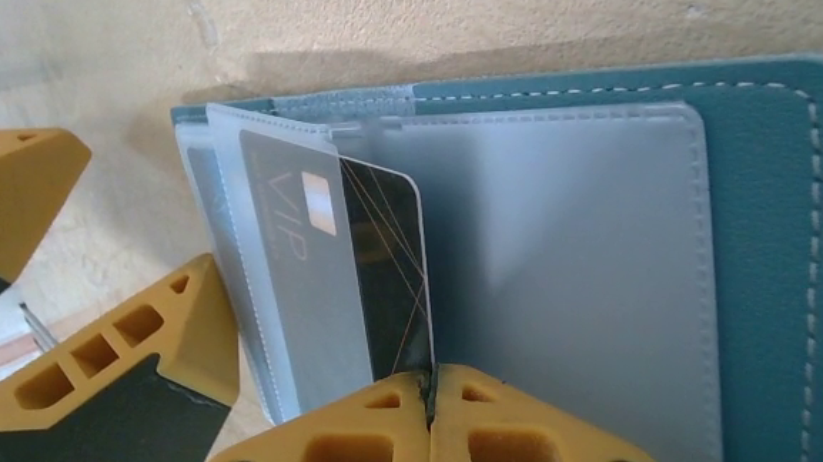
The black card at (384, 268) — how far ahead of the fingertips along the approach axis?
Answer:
Approx. 1.5 cm.
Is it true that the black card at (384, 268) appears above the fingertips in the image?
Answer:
Yes.
